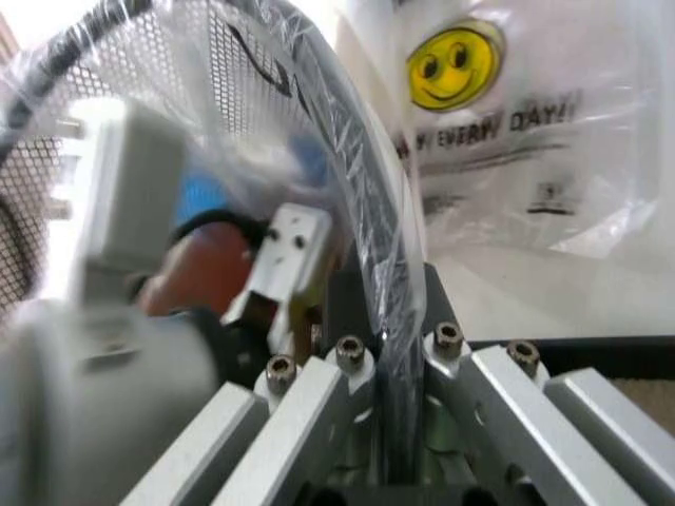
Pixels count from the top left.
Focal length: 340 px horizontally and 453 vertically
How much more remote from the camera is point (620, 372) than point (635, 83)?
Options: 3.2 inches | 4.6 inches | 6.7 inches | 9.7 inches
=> 6.7 inches
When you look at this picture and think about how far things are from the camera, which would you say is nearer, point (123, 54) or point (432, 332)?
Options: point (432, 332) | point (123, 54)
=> point (432, 332)
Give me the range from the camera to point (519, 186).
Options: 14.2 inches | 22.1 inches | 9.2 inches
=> 14.2 inches
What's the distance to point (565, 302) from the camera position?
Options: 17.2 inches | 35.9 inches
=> 17.2 inches
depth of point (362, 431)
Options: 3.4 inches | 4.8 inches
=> 3.4 inches
